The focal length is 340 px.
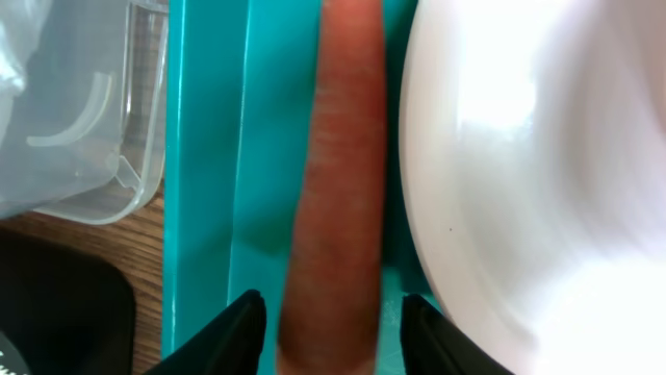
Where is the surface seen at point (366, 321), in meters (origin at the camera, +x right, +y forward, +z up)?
(0.008, 0.083, -0.033)

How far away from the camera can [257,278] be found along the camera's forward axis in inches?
4.60

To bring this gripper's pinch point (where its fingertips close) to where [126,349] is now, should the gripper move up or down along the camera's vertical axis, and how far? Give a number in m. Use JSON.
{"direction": "down", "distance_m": 0.030}

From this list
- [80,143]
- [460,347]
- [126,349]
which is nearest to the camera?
[460,347]

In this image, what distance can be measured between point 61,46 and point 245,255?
8.6cm

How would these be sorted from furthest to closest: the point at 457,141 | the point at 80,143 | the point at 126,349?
the point at 126,349
the point at 80,143
the point at 457,141

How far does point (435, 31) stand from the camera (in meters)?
0.076

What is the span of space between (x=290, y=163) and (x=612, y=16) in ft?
0.293

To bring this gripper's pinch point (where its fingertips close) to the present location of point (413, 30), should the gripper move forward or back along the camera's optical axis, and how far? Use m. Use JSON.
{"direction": "back", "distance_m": 0.021}

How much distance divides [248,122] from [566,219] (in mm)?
95

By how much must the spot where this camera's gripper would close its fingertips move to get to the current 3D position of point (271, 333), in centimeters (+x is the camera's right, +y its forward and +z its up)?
(-2.1, 2.5, -1.8)

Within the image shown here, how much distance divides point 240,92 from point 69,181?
6.7cm

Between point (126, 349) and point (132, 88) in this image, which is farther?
point (126, 349)

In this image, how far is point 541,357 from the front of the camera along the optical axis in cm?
9.2

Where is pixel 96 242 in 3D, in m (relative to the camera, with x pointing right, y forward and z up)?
(-0.091, 0.129, -0.021)

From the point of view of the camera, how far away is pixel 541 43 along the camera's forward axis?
0.081 metres

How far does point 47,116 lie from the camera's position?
10.7 cm

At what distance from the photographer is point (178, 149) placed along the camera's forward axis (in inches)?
3.88

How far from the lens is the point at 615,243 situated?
88mm

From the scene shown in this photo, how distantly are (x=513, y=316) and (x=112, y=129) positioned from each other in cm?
13.5

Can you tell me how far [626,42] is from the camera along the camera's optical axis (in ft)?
0.260

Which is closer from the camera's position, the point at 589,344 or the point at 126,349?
the point at 589,344

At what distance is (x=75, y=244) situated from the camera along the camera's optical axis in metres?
0.131

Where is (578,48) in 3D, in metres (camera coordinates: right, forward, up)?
(0.059, 0.081, 0.034)

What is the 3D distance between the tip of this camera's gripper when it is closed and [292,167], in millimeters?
43

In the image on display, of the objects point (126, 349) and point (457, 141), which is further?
point (126, 349)

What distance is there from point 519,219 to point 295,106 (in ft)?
0.233
